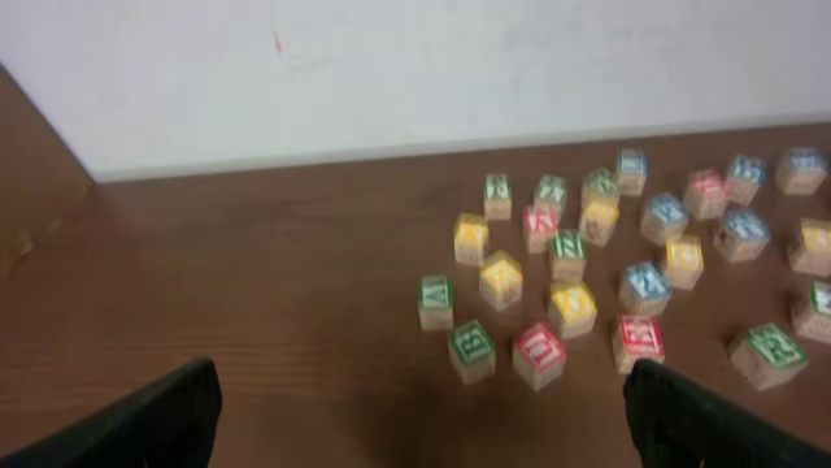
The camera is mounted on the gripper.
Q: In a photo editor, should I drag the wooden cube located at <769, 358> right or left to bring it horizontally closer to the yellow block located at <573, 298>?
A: Left
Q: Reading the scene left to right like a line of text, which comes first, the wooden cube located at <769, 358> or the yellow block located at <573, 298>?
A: The yellow block
